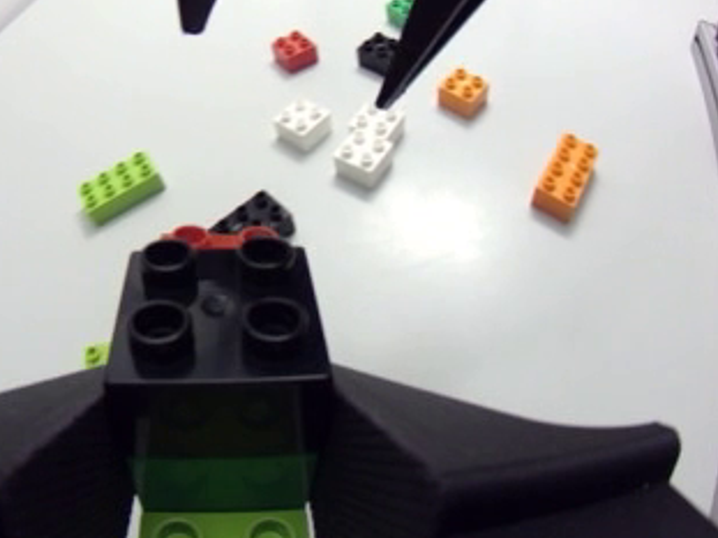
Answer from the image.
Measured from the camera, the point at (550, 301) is 31.8 cm away.
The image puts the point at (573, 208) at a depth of 33.2 cm.
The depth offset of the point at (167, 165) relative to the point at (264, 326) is 30.1 cm.
